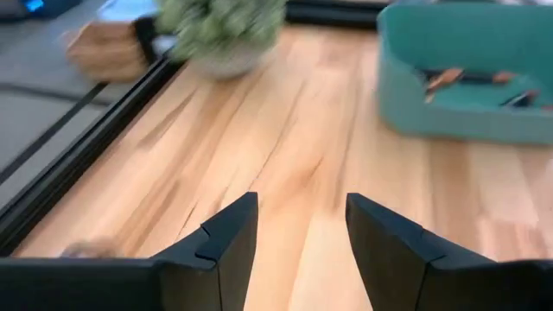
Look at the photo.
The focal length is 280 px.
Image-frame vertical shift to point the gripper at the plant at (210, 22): Up.
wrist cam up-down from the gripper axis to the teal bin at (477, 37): 77mm up.
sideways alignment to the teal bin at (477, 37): 214mm right.
